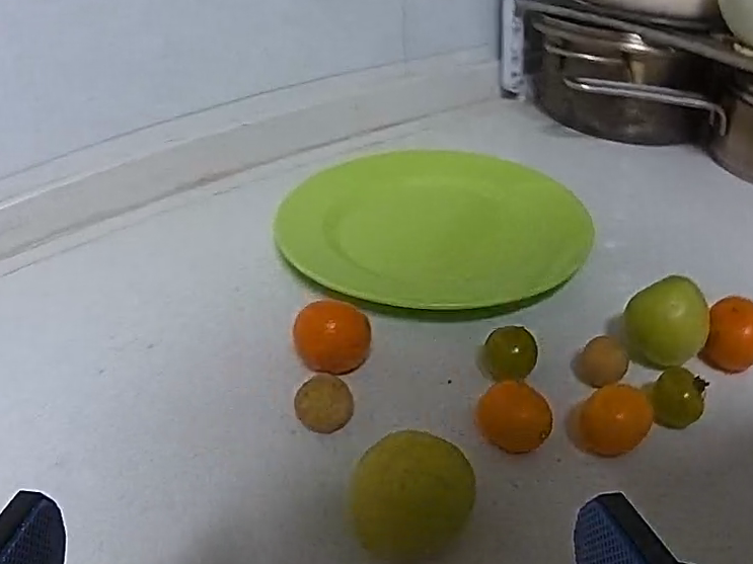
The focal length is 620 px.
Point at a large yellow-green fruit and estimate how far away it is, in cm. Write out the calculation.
Pixel: (413, 496)
Edge pixels: (391, 562), (430, 432)
Apparent size = √((430 - 391)² + (562 - 432)²) = 136 px
True size ≈ 5.2 cm
Distance from the camera = focal length × true size / apparent size = 620 × 5.2 / 136 = 23.7 cm
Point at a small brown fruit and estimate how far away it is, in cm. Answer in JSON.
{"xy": [324, 403], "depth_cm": 29.0}
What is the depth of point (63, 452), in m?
0.301
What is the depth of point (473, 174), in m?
0.485
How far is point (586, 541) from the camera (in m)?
0.102
